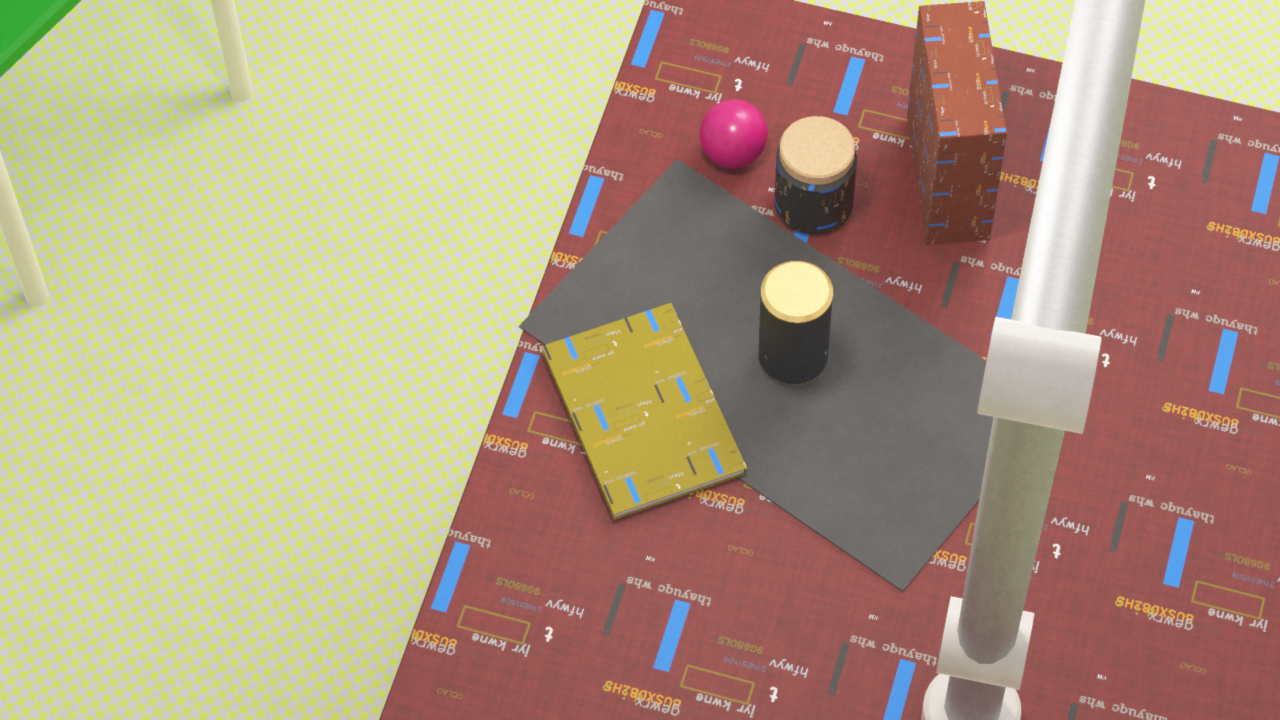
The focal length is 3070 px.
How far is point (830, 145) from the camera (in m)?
2.907
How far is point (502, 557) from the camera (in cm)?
280.5
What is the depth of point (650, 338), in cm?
290.4
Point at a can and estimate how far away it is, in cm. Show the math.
Position in the image: (795, 322)
Edges: (759, 321), (830, 324)
Size in the image = √((830 − 759)² + (324 − 321)²) = 71 px
Actual size ≈ 6.5 cm
Depth = focal length × actual size ÷ size in the image = 3070 × 6.5 ÷ 71 = 281.1 cm
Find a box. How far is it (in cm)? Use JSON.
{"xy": [955, 122], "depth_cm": 281.9}
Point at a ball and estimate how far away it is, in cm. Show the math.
Position in the image: (733, 134)
Edges: (700, 134), (767, 134)
Size in the image = 767 − 700 = 67 px
Actual size ≈ 6.5 cm
Depth = focal length × actual size ÷ size in the image = 3070 × 6.5 ÷ 67 = 297.8 cm
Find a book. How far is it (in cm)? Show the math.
Position in the image: (643, 411)
Edges: (579, 437), (707, 382)
Size in the image = √((707 − 579)² + (437 − 382)²) = 139 px
Actual size ≈ 13.2 cm
Depth = focal length × actual size ÷ size in the image = 3070 × 13.2 ÷ 139 = 291.5 cm
